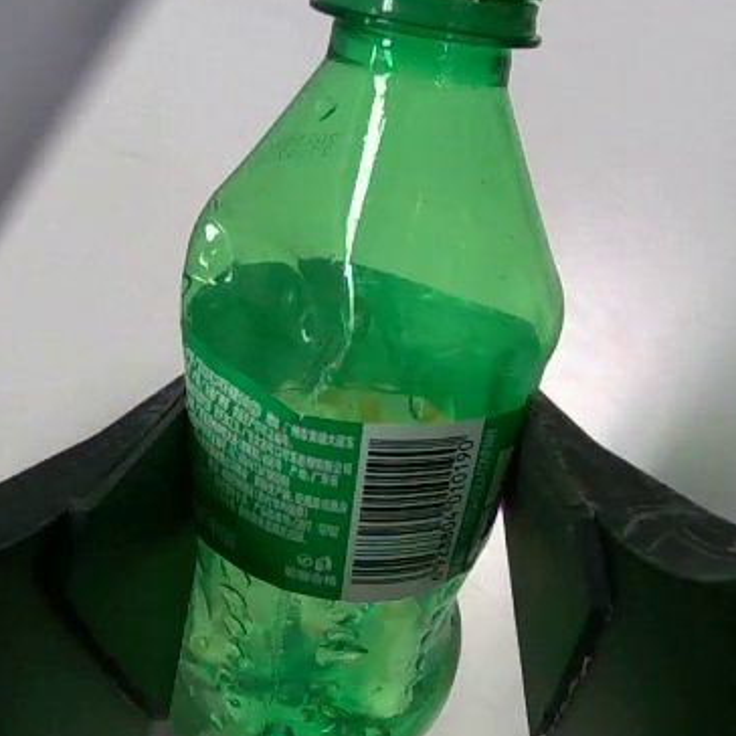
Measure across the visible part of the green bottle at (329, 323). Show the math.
Real span ≈ 5.3 cm
Edge pixels: (183, 320), (559, 330)
Span in pixels = √((559 − 183)² + (330 − 320)²) = 376 px
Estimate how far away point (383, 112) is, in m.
0.098
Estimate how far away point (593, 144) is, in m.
0.426
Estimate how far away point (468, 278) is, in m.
0.100
